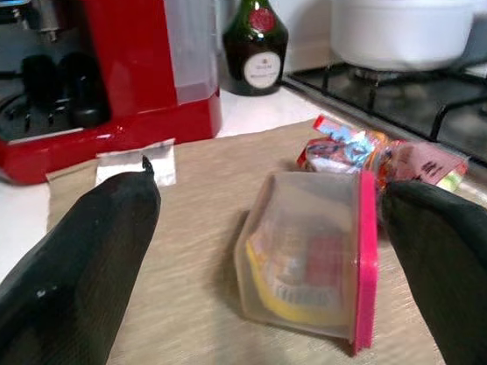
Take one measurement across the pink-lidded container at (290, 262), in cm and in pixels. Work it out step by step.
Physical span: about 7.0 cm
Endpoints: (236, 263), (377, 261)
Span in pixels = sqrt((377 - 236)^2 + (263 - 261)^2) = 141 px
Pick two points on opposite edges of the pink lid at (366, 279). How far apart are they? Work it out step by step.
Physical span: about 9.4 cm
Endpoints: (364, 348), (370, 173)
Span in pixels = sqrt((370 - 364)^2 + (348 - 173)^2) = 175 px
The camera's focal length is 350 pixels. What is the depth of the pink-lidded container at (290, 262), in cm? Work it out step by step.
Distance = focal length * physical span / span in pixels = 350 * 7.0 / 141 = 17.4 cm
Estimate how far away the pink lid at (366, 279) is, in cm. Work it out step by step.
Distance = focal length * physical span / span in pixels = 350 * 9.4 / 175 = 18.8 cm
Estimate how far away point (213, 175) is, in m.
0.342
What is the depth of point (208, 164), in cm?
36.0
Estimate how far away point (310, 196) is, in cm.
20.6
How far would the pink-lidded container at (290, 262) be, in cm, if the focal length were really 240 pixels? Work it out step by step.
Distance = focal length * physical span / span in pixels = 240 * 7.0 / 141 = 11.9 cm
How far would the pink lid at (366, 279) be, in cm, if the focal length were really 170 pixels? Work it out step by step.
Distance = focal length * physical span / span in pixels = 170 * 9.4 / 175 = 9.1 cm
